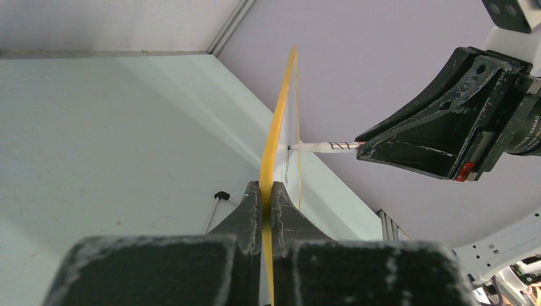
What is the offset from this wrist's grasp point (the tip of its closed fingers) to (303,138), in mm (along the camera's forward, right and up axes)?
(704, 99, 65)

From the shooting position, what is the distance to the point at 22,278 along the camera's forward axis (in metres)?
0.216

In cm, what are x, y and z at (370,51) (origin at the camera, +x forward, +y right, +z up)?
(72.4, 26.1, 26.9)

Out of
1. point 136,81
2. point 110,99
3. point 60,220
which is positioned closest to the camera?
point 60,220

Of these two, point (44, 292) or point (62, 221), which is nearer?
point (44, 292)

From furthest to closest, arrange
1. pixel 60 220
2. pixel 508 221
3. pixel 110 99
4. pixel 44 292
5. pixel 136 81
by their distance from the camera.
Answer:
1. pixel 508 221
2. pixel 136 81
3. pixel 110 99
4. pixel 60 220
5. pixel 44 292

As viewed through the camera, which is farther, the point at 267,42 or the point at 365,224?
the point at 267,42

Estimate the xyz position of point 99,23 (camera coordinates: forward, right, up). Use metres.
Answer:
(0.442, -0.281, 0.211)

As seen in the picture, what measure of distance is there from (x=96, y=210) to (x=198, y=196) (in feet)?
0.438

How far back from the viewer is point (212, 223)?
37.9cm

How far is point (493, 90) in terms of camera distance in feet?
0.660

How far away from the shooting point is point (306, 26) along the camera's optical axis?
0.745m

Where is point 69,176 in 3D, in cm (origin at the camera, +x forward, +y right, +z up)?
(29.3, -21.9, -2.5)

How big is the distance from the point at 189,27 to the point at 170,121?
311 mm

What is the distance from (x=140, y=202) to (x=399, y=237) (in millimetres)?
747

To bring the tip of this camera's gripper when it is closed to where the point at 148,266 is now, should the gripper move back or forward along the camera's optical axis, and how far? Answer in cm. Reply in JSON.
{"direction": "back", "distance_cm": 11.7}

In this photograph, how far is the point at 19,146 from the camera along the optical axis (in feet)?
0.925

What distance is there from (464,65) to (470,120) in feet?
0.146

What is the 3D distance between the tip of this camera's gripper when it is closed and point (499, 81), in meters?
0.188

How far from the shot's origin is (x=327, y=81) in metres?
0.778

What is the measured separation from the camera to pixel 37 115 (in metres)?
0.319

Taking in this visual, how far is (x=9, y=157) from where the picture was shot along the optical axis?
26.8 centimetres

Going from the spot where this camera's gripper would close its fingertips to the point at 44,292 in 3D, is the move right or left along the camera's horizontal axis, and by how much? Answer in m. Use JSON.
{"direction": "left", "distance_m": 0.182}

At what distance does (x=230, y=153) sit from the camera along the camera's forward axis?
0.524 metres

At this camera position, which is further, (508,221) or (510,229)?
(508,221)

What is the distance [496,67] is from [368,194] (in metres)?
0.710

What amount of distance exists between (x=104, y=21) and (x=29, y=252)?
1.238 ft
